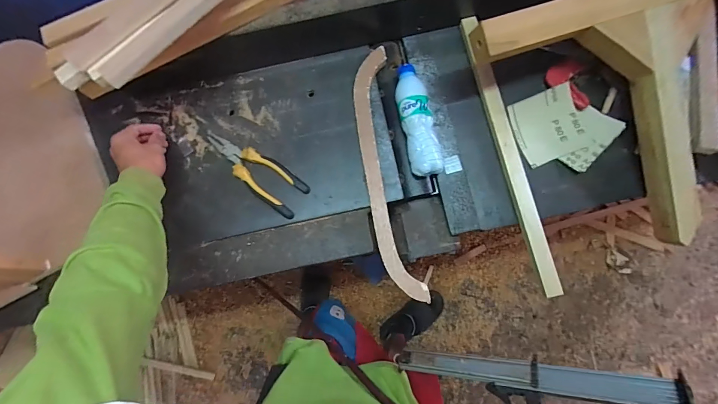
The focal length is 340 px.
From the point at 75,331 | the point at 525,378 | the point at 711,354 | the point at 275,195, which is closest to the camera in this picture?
the point at 75,331

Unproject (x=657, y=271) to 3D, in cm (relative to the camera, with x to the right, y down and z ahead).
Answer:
(112.1, 26.2, 127.8)

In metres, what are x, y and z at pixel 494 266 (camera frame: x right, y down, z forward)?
(0.538, 0.254, 1.346)

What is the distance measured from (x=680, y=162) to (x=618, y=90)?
0.148 meters

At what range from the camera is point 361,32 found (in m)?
0.625

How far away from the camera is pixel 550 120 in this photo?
58.0cm

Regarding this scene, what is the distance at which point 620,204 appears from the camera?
1295 millimetres

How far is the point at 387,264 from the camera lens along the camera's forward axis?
551 millimetres

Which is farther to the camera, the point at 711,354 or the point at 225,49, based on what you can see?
the point at 711,354

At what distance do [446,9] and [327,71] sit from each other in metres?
0.236

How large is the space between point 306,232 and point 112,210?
0.281m

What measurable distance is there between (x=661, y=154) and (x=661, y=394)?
1.082 ft

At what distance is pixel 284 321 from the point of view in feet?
4.490

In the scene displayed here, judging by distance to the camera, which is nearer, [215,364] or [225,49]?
[225,49]

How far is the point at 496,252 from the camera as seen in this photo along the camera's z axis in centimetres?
134.2

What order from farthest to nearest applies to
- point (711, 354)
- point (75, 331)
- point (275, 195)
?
point (711, 354) > point (275, 195) > point (75, 331)

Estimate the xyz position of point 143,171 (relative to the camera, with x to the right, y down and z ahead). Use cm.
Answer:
(-32.7, -4.6, 51.6)

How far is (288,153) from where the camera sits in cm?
60.9

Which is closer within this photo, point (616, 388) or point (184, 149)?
point (616, 388)

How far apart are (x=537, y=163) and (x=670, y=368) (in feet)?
4.040

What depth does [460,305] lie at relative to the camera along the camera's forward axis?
134.1cm

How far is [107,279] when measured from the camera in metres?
0.336

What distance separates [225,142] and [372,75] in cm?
28.7
